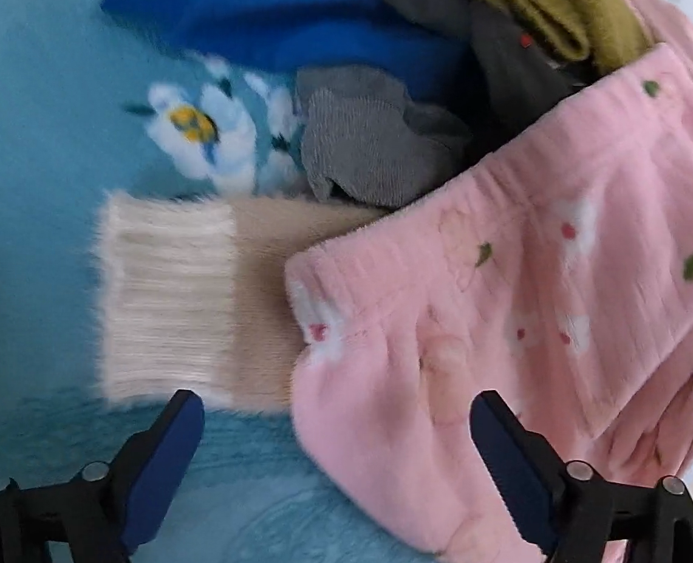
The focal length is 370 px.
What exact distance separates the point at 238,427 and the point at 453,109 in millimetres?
197

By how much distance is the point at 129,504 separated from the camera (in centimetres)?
5.6

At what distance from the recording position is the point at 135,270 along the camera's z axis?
0.367 ft

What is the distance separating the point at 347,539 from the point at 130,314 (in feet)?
0.473

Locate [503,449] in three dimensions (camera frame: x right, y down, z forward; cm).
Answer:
(4.2, 4.4, 8.6)

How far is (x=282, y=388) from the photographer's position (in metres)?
0.138

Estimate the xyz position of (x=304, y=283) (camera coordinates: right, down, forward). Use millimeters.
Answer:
(-15, 1, 132)

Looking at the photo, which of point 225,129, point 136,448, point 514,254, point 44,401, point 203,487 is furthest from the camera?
point 514,254

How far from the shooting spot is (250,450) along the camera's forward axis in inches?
5.20

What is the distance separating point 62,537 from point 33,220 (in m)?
0.104

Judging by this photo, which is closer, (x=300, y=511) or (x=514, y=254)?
(x=300, y=511)

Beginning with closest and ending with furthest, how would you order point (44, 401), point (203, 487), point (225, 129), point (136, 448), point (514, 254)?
1. point (136, 448)
2. point (44, 401)
3. point (203, 487)
4. point (225, 129)
5. point (514, 254)

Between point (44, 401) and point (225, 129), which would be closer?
point (44, 401)

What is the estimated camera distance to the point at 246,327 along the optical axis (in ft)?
0.431

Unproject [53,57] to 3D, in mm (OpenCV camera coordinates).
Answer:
(-122, -97, 100)

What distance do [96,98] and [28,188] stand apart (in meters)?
0.046

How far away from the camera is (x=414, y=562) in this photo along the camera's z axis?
0.575ft

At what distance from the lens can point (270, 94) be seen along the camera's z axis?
0.519ft

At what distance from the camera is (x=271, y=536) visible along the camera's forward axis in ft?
0.432

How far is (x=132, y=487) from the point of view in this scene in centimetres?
6.0

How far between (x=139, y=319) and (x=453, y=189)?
139 millimetres

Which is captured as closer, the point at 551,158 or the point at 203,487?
the point at 203,487

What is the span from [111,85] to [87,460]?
146mm
